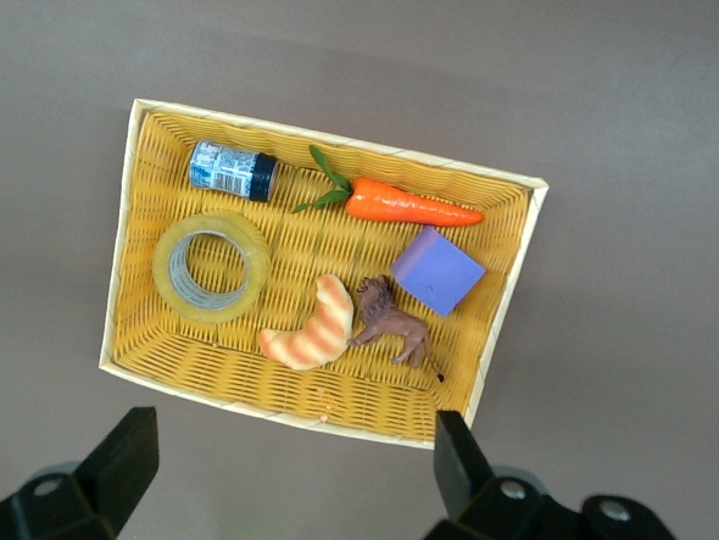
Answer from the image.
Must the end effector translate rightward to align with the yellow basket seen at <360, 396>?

Yep.

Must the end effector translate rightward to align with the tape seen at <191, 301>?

Nope.

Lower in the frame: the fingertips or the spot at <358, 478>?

The spot at <358, 478>.

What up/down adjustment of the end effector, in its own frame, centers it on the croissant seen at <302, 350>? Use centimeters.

Down by 8.6 centimeters.

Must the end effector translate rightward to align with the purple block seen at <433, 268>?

Yep.

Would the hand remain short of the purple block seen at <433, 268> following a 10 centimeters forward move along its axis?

Yep.

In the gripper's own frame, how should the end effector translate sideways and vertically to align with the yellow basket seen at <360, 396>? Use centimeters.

Right by 4.5 centimeters / down by 14.2 centimeters.

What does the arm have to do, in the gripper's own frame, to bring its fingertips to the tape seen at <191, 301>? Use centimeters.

Left by 12.9 centimeters / down by 3.0 centimeters / forward by 31.6 centimeters.

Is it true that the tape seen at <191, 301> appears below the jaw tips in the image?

Nope.

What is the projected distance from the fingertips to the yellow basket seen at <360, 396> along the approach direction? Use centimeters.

33.9 centimeters.

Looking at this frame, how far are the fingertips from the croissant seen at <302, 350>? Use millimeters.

341 millimeters.

